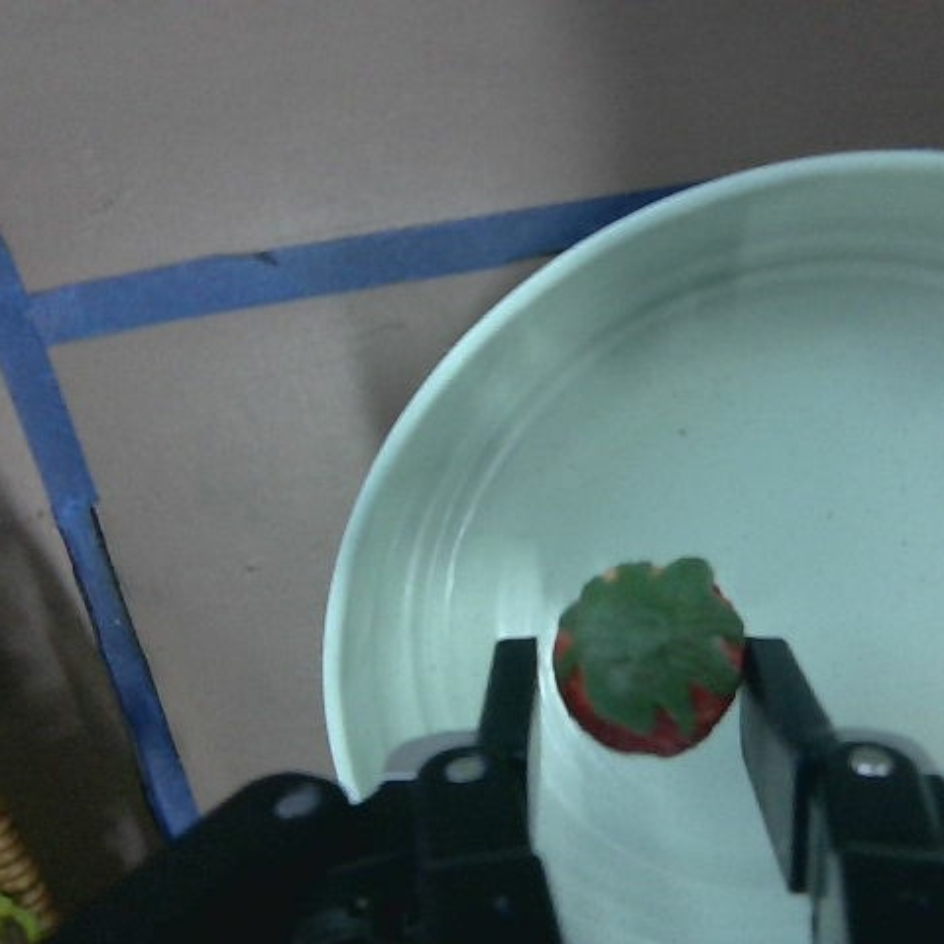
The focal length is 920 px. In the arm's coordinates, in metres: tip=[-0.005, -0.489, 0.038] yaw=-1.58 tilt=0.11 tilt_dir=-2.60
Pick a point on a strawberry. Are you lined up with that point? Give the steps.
Strawberry: at (648, 648)
Where the gripper would land: (644, 692)
Error right in the image ≈ 0.000 m
Error up in the image ≈ 0.012 m
Image right, in the arm's axes = (cos(yaw), sin(yaw)) = (cos(-1.58), sin(-1.58)) = (-0.009, -1.000)
Image up, in the arm's axes = (-sin(yaw), cos(yaw)) = (1.000, -0.009)
Move = error right × image right + error up × image up = 0.000 × (-0.009, -1.000) + 0.012 × (1.000, -0.009) = (0.012, 0.000) m
New position = tip + move = (-0.005, -0.489) + (0.012, 0.000) = (0.007, -0.489) m
Length of the move = √(0.012² + 0.000²) = 0.012 m
Lined up (within 0.02 m)? 0.012 < 0.02, so yes
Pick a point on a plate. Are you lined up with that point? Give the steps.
Plate: at (874, 382)
Where the gripper would land: (644, 692)
Error right in the image ≈ 0.048 m
Error up in the image ≈ 0.047 m
Image right, in the arm's axes = (cos(yaw), sin(yaw)) = (cos(-1.58), sin(-1.58)) = (-0.009, -1.000)
Image up, in the arm's axes = (-sin(yaw), cos(yaw)) = (1.000, -0.009)
Move = error right × image right + error up × image up = 0.048 × (-0.009, -1.000) + 0.047 × (1.000, -0.009) = (0.047, -0.048) m
New position = tip + move = (-0.005, -0.489) + (0.047, -0.048) = (0.042, -0.537) m
Length of the move = √(0.047² + (-0.048)²) = 0.067 m
Lined up (within 0.02 m)? 0.067 ≥ 0.02, so no
